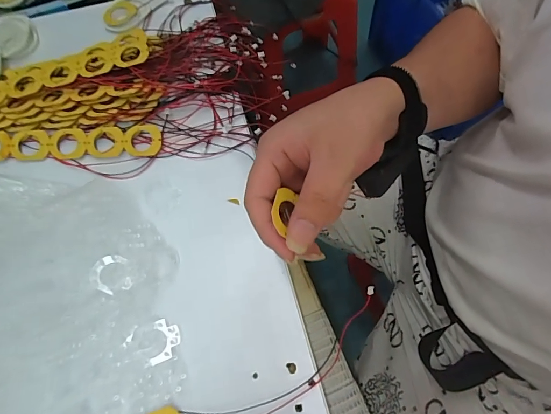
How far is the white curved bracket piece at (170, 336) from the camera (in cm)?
29.9
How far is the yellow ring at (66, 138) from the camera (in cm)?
37.7
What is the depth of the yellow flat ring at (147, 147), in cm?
37.5
